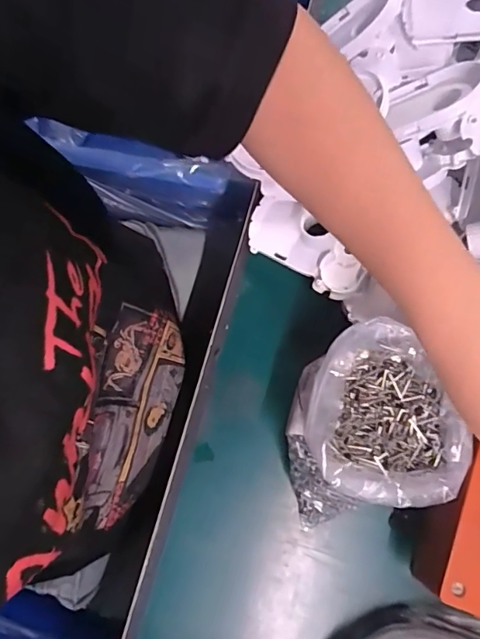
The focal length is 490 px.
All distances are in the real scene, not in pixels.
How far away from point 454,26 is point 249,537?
41.7cm

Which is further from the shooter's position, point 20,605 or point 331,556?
point 20,605

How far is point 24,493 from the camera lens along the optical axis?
23.2 centimetres

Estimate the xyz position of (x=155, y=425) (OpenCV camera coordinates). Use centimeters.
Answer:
(-7.0, 8.8, 41.2)

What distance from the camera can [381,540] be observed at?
14.28 inches

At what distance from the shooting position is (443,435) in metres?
0.315

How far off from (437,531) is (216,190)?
1.337 ft

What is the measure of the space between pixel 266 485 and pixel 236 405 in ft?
0.202

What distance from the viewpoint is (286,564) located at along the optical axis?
1.157ft

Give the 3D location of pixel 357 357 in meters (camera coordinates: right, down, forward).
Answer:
(0.075, 0.024, 0.314)

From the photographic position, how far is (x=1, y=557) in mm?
223

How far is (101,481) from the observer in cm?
36.9

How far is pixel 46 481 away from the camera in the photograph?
24.3 centimetres

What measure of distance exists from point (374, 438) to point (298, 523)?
98 mm

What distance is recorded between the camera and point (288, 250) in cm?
38.7

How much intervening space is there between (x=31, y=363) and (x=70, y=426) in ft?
0.133

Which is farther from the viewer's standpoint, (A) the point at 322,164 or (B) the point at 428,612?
(B) the point at 428,612

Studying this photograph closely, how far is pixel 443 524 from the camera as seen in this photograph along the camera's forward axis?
1.087 feet

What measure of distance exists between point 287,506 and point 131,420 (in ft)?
0.441

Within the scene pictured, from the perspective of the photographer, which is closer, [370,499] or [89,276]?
[89,276]

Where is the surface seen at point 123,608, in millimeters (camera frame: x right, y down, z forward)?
(-123, 306, 521)

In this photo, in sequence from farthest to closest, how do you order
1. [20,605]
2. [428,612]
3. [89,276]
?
1. [20,605]
2. [428,612]
3. [89,276]

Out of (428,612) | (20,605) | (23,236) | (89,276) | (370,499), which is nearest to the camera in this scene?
(23,236)
